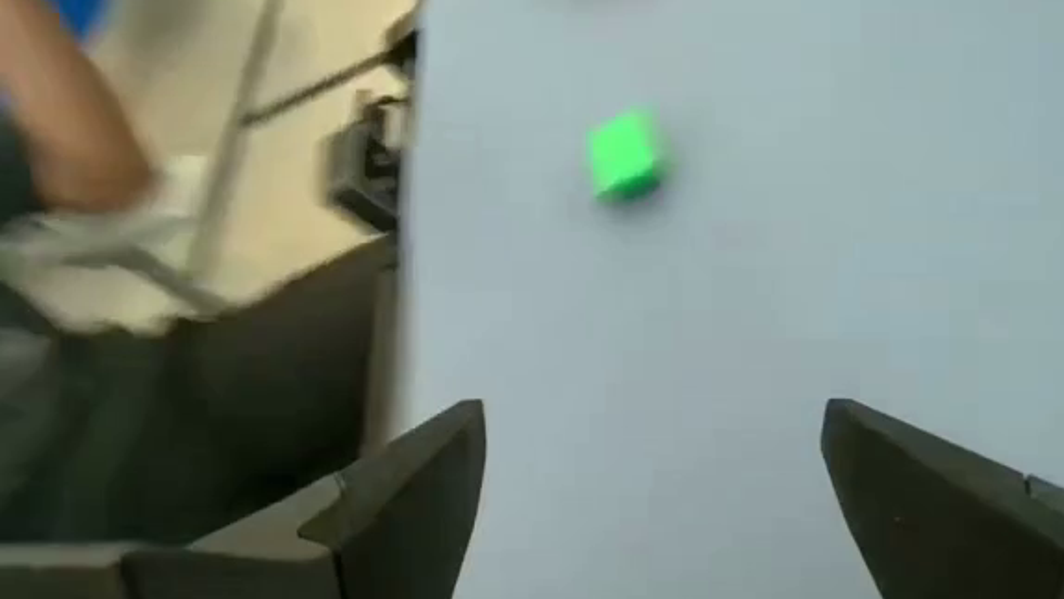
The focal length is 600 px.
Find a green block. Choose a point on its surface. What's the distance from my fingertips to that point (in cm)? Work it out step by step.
Where the fingertips would meet: pixel (653, 421), depth: about 10.9 cm
Green block: pixel (623, 143), depth: about 29.0 cm
Forward = object depth - fingertip depth = 29.0 - 10.9 = 18.1 cm
Right of the fingertips: about 0.3 cm
Down from the fingertips: about -10.4 cm
Total distance = sqrt(forward^2 + right^2 + down^2) = sqrt(18.1^2 + 0.3^2 + (-10.4)^2) = 20.9 cm
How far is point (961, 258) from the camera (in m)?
0.234
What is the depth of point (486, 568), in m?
0.266
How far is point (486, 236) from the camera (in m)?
0.335
